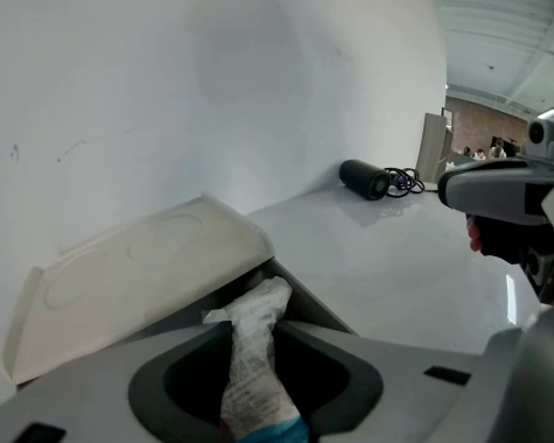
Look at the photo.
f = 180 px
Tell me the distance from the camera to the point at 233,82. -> 216 millimeters
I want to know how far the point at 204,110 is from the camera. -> 208 millimeters
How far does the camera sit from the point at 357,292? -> 198 millimeters
